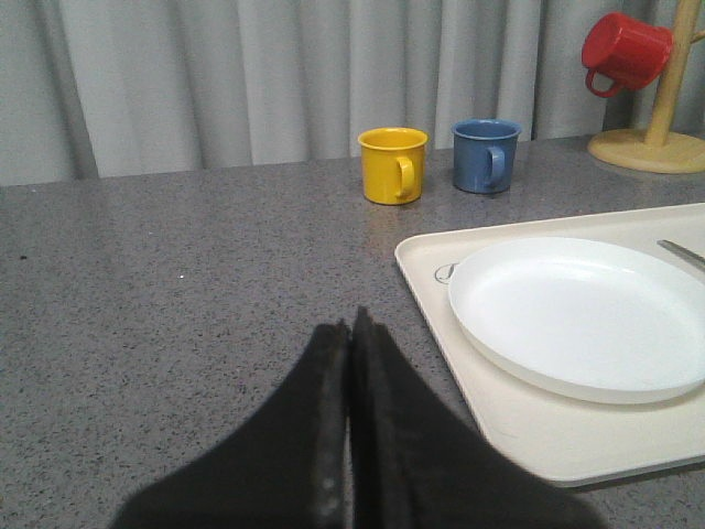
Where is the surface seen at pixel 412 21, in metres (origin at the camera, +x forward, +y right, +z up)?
(0.713, 0.077, 0.287)

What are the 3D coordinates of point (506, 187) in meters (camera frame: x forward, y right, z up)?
(0.628, 0.177, 0.060)

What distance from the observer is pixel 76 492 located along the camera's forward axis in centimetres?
28.5

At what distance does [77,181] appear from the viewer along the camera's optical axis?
0.711 metres

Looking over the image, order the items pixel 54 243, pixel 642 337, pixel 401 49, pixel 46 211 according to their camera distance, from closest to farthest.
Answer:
pixel 642 337 < pixel 54 243 < pixel 46 211 < pixel 401 49

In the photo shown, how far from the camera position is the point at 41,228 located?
1.914 feet

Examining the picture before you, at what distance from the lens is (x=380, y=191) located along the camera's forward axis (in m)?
0.603

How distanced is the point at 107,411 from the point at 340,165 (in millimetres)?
467

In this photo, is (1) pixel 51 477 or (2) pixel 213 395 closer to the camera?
(1) pixel 51 477

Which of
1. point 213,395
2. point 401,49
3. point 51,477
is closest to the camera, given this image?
point 51,477

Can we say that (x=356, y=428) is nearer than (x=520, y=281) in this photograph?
Yes

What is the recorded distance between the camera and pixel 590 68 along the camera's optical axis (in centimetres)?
66.2

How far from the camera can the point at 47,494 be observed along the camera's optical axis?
284 millimetres

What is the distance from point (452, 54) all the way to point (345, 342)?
0.680 meters

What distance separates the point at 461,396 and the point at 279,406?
27.3 cm

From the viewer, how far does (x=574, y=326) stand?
390 mm

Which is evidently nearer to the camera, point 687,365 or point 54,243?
point 687,365

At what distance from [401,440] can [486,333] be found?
12.86 inches

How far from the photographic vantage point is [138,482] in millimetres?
290

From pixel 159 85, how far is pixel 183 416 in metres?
0.479

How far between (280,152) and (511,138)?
31.5cm

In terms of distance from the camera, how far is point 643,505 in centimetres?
26.6

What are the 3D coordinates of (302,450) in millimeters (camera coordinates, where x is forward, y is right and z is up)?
(70, -7, -27)
